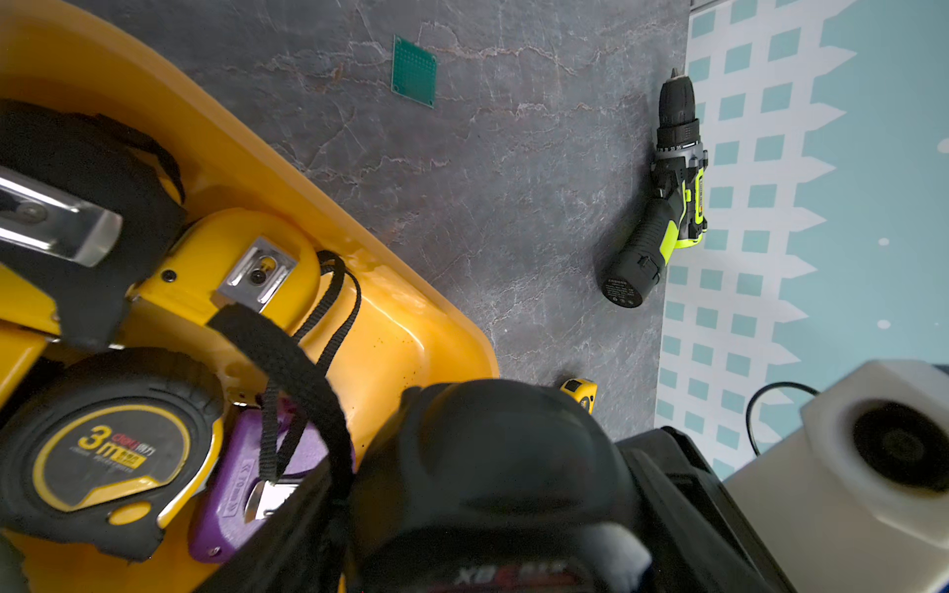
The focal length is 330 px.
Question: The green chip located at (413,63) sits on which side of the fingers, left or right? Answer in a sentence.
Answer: Relative to the gripper, the green chip located at (413,63) is on the left.

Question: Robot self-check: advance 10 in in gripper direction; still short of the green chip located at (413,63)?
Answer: No

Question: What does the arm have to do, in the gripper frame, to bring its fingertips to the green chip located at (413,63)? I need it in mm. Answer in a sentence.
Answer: The TCP reaches the green chip located at (413,63) after a tool-frame translation of 40 mm to the left, 113 mm up and 185 mm forward.

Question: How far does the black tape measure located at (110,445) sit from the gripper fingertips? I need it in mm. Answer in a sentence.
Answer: Right now, the black tape measure located at (110,445) is 134 mm from the gripper tips.

